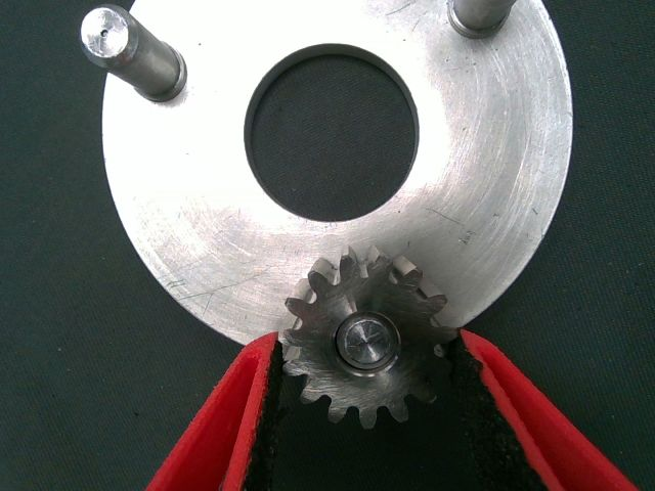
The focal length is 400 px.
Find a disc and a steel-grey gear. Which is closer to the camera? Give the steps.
Disc: at (491, 194), depth ~ 11.2 cm
Steel-grey gear: at (368, 343), depth ~ 8.6 cm
Depths: 8.6 < 11.2
Closer: steel-grey gear
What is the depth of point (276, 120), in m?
0.119
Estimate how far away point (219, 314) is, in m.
0.119
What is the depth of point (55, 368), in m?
0.129
